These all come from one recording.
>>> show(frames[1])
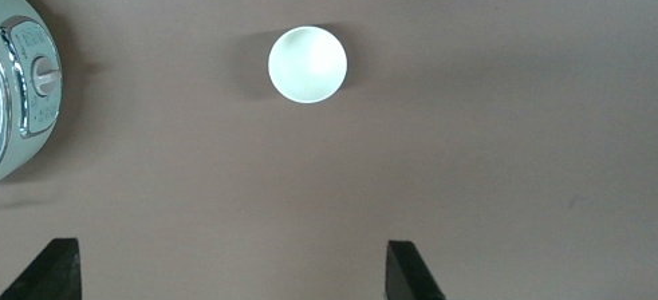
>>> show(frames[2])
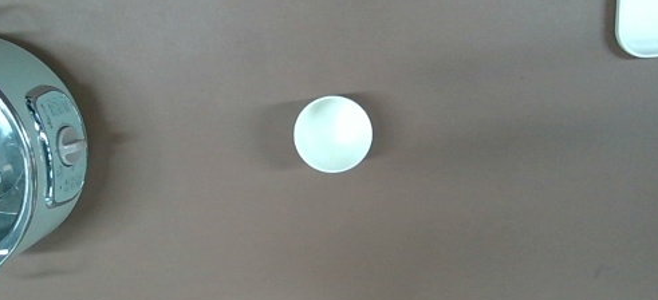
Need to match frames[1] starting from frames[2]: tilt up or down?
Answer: down
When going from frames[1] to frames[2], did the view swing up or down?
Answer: up
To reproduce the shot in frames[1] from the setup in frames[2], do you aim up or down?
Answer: down
